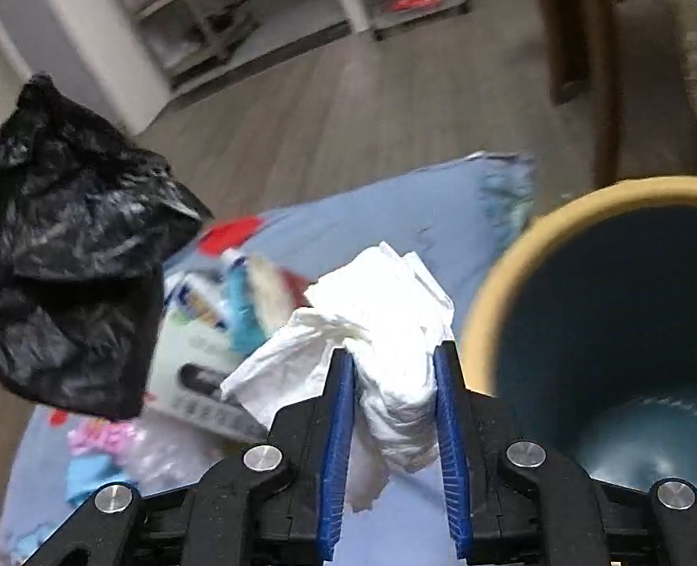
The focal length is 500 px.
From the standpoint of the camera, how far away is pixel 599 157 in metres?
0.626

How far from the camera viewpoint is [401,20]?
1467 millimetres

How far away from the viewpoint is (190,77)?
7.782 ft

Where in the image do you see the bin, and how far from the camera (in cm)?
(678, 346), 36.3 cm

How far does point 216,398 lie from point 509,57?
109.8cm

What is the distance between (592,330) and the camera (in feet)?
1.223

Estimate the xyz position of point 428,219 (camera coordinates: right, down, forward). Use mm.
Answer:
(69, -55, 422)

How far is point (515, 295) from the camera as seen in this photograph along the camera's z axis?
309 millimetres

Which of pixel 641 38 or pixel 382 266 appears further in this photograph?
pixel 641 38

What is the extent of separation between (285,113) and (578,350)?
1233 mm

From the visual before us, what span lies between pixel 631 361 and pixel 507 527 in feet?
1.320

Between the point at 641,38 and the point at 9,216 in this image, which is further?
the point at 641,38

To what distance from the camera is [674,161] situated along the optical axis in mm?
641

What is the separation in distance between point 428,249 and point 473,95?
76.8 cm

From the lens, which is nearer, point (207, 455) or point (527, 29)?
point (207, 455)

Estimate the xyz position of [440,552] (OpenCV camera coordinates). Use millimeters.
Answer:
(47, 150, 241)

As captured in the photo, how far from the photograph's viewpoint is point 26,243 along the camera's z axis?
0.174 metres

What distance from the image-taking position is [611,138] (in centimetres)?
58.0
